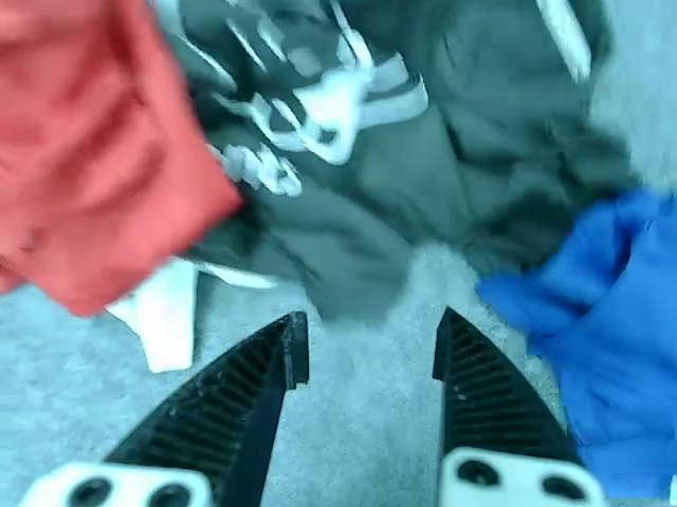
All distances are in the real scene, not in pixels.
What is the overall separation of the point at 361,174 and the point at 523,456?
0.196 metres

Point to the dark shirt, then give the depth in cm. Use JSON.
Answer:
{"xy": [423, 158], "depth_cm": 26.1}

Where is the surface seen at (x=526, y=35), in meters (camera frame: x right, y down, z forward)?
(0.106, -0.113, 0.256)

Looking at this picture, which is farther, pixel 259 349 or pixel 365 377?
pixel 365 377

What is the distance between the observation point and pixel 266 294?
269mm

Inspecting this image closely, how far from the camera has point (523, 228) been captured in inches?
10.74

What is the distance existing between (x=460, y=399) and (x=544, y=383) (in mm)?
224

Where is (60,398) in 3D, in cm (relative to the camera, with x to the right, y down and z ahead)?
(-14.8, 8.4, 27.0)

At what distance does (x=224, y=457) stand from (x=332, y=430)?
0.214 m

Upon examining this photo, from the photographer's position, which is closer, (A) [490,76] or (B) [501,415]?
(B) [501,415]

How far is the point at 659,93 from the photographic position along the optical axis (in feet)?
0.885

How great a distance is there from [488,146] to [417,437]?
17.4cm

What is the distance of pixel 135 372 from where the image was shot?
27.0 centimetres

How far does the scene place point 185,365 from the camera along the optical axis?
0.888 ft

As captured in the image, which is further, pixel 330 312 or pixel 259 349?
pixel 330 312

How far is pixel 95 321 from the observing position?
266 millimetres

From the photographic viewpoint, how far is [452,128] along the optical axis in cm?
26.6

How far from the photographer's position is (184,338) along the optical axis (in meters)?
0.268

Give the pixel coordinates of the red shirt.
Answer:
(96, 148)
